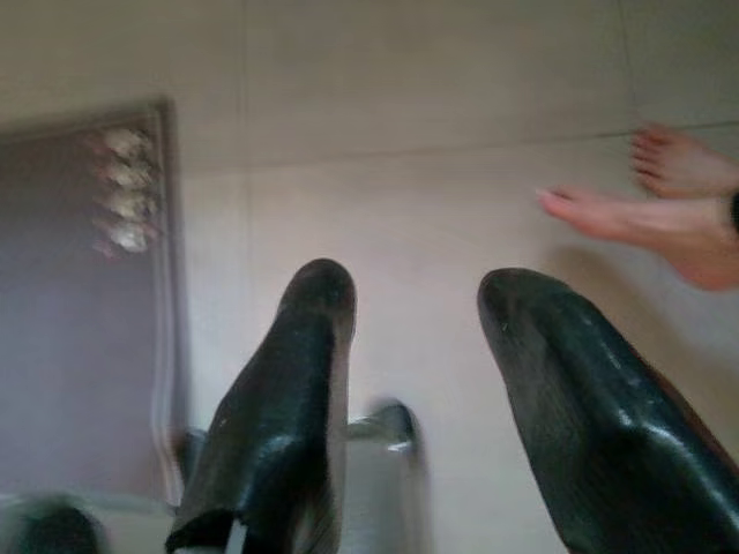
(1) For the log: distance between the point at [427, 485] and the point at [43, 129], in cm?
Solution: Straight line: 82.0 cm.
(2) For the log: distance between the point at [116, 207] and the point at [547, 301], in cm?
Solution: Straight line: 77.1 cm.
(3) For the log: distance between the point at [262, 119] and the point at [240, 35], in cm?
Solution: Straight line: 14.9 cm.
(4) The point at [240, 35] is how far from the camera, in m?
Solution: I'd estimate 0.724 m.
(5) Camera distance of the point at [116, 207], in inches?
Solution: 28.1 in, roughly.
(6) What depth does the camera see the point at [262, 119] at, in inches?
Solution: 27.5 in from the camera.
